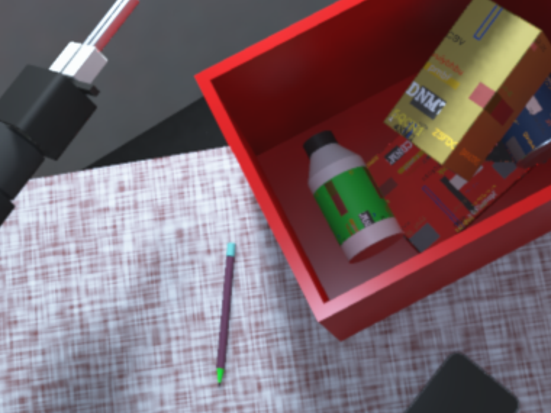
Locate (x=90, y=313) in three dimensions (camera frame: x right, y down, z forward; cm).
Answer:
(-17.3, 10.0, 86.6)

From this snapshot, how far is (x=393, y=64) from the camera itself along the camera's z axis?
2.671 feet

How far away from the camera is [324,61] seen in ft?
2.397

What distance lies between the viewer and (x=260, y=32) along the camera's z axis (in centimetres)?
152.1

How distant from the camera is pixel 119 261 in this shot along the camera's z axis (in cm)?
87.2

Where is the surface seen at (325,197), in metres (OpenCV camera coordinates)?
(0.044, -0.008, 0.788)

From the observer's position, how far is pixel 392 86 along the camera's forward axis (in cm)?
86.8

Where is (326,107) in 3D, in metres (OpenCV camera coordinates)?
(0.048, -0.091, 0.838)

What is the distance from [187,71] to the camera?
150.7cm

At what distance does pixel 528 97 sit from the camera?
729mm

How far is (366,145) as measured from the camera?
859 millimetres

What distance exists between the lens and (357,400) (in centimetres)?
81.6
